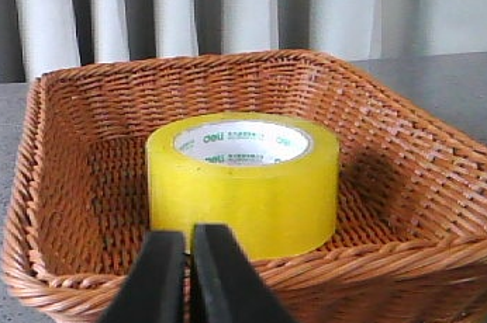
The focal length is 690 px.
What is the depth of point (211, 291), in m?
0.091
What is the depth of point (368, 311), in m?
0.284
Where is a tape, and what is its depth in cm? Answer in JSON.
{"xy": [239, 184], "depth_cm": 35.0}
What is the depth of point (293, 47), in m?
0.843
